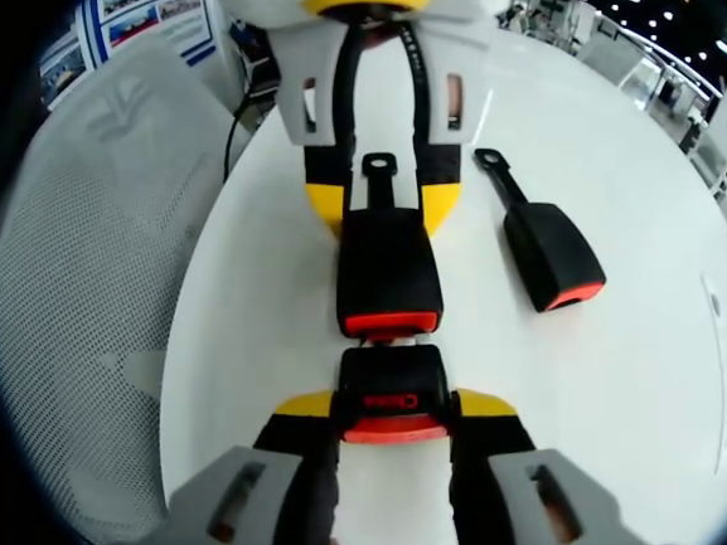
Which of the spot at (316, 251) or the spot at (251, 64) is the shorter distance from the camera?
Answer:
the spot at (316, 251)
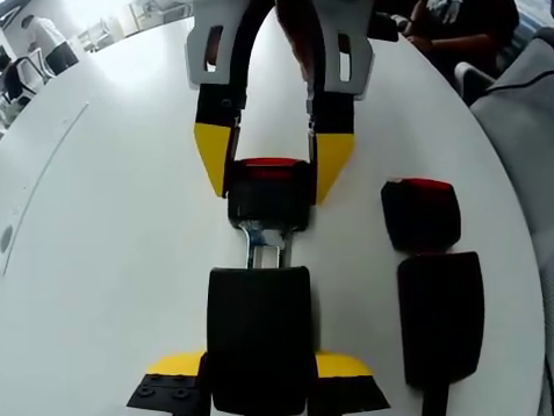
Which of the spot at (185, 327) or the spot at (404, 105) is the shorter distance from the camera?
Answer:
the spot at (185, 327)
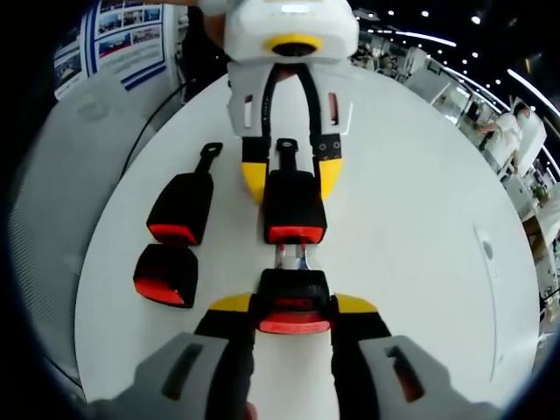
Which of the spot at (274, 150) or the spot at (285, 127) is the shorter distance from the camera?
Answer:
the spot at (274, 150)
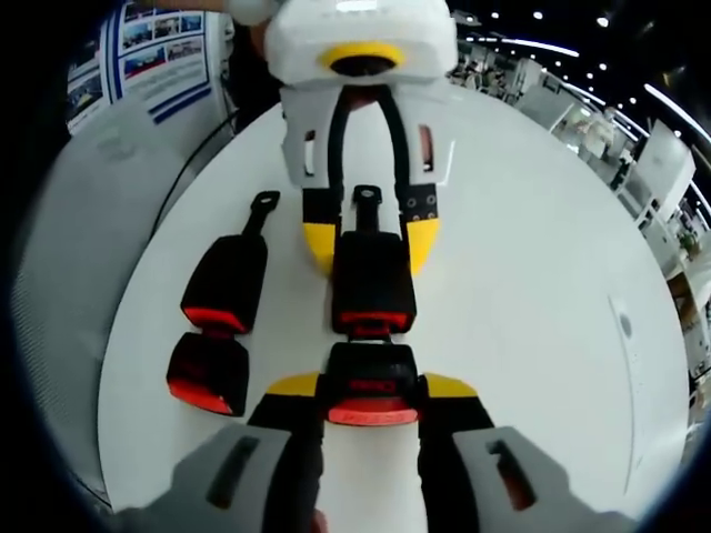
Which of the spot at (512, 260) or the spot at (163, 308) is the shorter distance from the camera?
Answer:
the spot at (163, 308)
